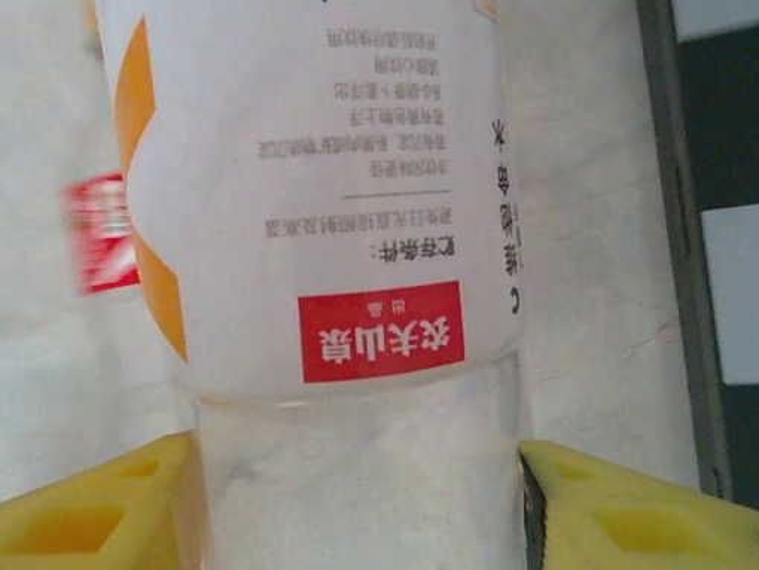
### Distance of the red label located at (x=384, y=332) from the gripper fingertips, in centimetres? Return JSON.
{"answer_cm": 3}

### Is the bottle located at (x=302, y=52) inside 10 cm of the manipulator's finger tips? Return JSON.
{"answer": true}

